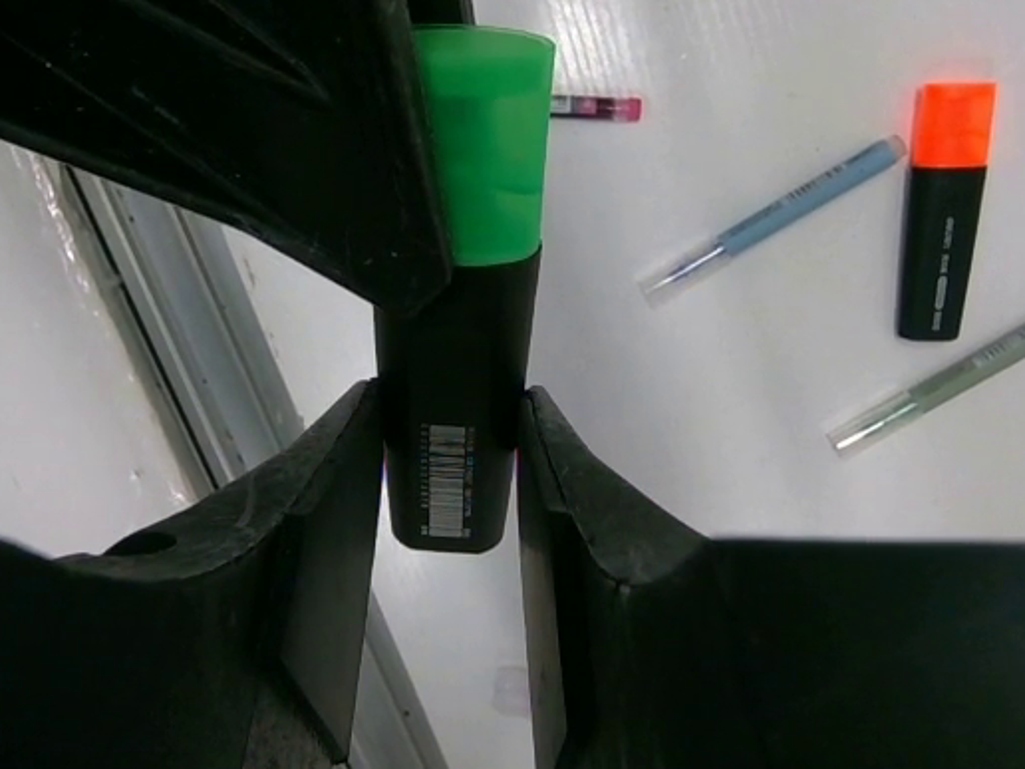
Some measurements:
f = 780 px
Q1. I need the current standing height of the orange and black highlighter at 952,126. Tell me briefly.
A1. I'd say 1.6 cm.

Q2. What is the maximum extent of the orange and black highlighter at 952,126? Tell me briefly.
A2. It comes to about 10.4 cm.

